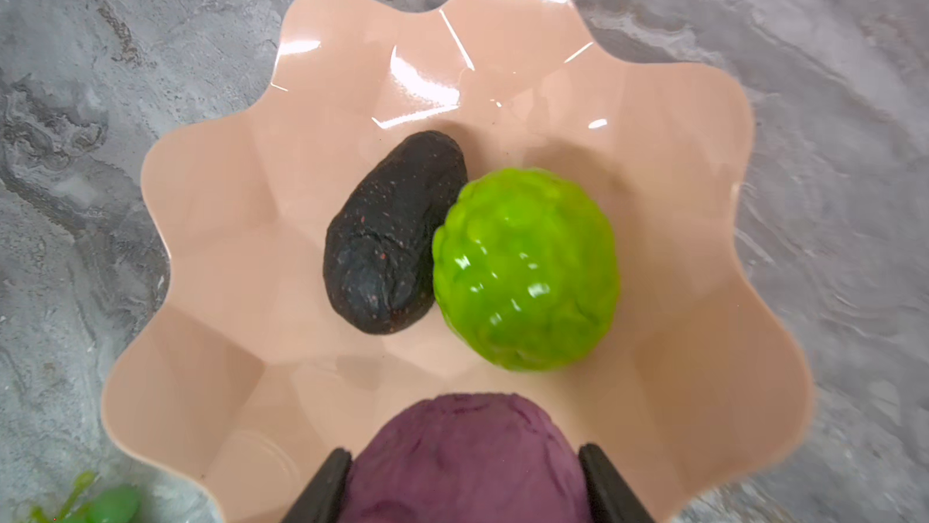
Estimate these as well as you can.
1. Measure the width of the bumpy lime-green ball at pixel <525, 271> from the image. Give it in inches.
2.6 inches
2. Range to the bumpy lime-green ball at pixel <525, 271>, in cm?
13.2 centimeters
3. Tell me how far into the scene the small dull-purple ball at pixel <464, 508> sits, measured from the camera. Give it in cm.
6.8 centimeters
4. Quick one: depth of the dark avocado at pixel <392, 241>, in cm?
16.2 centimeters
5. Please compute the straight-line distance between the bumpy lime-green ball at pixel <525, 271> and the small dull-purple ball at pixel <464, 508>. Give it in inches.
3.0 inches
